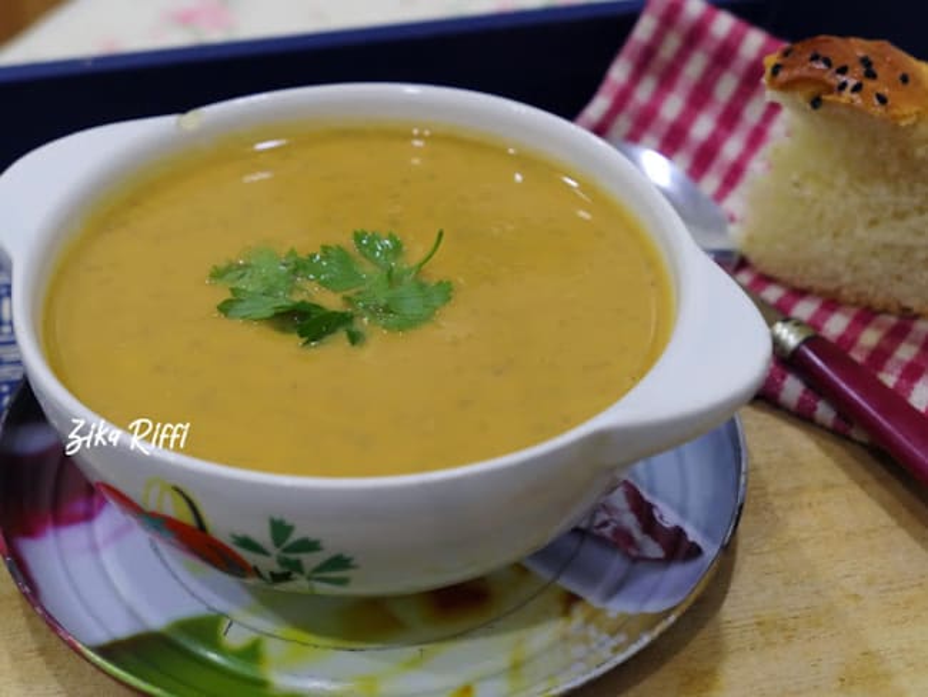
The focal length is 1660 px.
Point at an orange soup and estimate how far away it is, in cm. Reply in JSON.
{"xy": [381, 389], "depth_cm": 29.1}
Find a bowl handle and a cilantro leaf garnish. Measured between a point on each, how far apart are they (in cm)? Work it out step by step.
Bowl handle: at (696, 372), depth ≈ 27.3 cm
Cilantro leaf garnish: at (333, 273), depth ≈ 31.8 cm
Offset in the image plane ≈ 6.6 cm
Depth offset = 31.8 - 27.3 = 4.5 cm
Distance = √(offset in the image plane² + depth offset²) = √(6.6² + 4.5²) = 8.0 cm
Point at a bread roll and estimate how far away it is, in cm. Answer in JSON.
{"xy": [844, 176], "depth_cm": 38.9}
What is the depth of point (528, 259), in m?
0.327
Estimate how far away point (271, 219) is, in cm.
33.7
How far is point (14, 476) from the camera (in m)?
0.321
